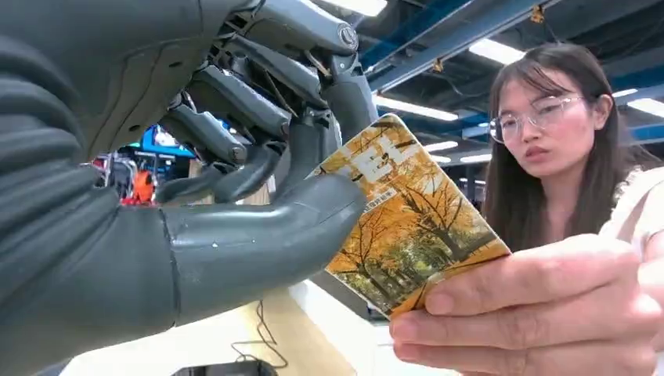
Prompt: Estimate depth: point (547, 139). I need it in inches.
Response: Close to 20.5 inches.

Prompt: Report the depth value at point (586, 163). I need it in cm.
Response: Somewhere near 53.5 centimeters.

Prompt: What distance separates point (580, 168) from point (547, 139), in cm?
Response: ~7.7 centimeters

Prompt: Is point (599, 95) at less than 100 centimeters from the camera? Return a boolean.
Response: True

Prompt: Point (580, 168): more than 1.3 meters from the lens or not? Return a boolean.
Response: False

